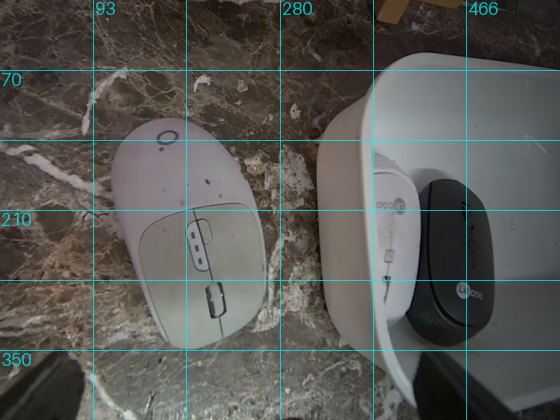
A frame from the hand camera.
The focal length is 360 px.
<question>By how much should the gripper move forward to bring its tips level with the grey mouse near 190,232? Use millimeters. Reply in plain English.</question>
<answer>68 millimetres more.</answer>
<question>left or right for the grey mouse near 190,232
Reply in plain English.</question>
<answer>left</answer>
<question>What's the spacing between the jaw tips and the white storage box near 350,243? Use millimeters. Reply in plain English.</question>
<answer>The fingertips are 92 millimetres from the white storage box near 350,243.</answer>
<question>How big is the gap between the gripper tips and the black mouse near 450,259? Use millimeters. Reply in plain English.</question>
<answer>Approximately 171 millimetres.</answer>
